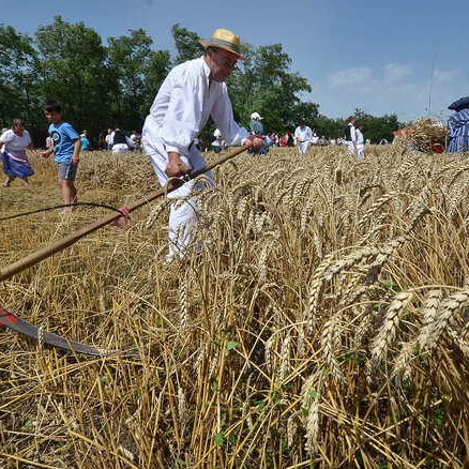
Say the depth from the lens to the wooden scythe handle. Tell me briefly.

The wooden scythe handle sits about 1.95 metres away.

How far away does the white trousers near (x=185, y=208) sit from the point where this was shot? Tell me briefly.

Roughly 2.89 metres.

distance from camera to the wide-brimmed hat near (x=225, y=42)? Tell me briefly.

The camera is 2.96 metres from the wide-brimmed hat near (x=225, y=42).

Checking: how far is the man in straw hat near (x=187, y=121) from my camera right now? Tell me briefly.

I'd estimate 2.91 metres.

